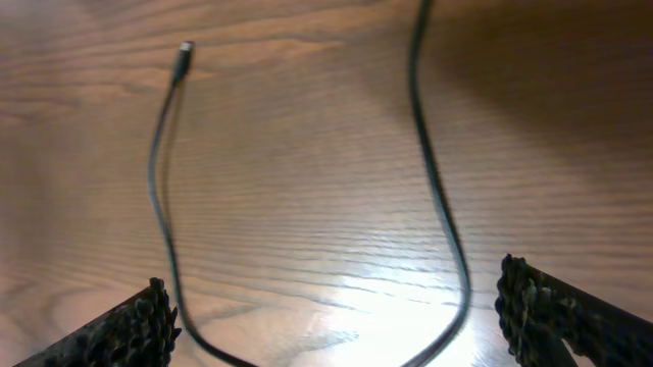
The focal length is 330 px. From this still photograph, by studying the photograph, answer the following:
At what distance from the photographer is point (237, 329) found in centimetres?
26.3

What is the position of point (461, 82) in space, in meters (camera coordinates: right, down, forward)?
(0.078, -0.057, 0.186)

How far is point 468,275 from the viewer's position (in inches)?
7.52

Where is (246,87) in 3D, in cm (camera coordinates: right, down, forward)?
(-5.7, -7.0, 24.3)

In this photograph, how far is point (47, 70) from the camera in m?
0.335

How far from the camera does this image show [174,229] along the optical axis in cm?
28.1

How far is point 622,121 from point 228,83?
239 millimetres

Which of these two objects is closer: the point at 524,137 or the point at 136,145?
the point at 524,137

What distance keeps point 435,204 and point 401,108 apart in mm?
61

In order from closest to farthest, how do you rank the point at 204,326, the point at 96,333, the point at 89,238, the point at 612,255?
1. the point at 96,333
2. the point at 612,255
3. the point at 204,326
4. the point at 89,238

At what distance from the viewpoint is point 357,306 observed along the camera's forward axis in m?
0.220

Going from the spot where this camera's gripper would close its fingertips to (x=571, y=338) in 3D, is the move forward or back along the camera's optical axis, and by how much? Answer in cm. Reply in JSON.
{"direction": "back", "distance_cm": 3.1}

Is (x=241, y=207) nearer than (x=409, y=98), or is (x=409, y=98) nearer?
(x=409, y=98)

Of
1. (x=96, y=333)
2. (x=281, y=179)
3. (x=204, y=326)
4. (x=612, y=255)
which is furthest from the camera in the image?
(x=204, y=326)

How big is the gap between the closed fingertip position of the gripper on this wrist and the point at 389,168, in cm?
12.6

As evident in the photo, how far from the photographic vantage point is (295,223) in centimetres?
23.4

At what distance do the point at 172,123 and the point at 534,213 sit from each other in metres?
0.265

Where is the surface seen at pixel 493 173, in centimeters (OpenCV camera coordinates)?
(9.4, -0.5, 18.3)

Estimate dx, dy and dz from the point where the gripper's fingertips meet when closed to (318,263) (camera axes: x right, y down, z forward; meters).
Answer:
(-0.003, 0.022, 0.134)

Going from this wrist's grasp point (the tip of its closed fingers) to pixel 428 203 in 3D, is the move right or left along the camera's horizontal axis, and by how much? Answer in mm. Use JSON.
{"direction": "right", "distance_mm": 63}

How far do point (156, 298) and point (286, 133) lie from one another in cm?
15.9

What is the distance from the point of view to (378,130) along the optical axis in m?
0.207

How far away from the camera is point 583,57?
0.164m

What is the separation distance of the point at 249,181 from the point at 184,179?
0.065 metres

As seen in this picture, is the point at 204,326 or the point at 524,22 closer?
the point at 524,22

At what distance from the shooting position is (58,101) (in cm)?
33.2

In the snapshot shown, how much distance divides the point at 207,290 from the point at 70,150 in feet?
0.682
